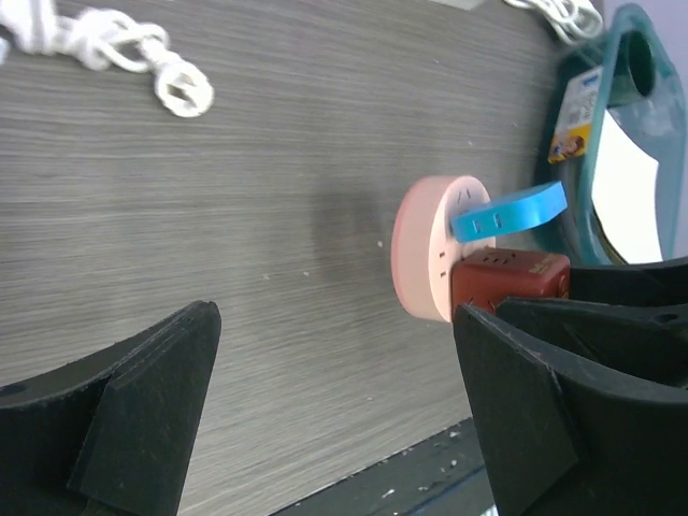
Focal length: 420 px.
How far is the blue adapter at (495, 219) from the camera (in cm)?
22.3
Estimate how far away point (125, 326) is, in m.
0.256
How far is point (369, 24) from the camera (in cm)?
37.7
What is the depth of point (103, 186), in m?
0.252
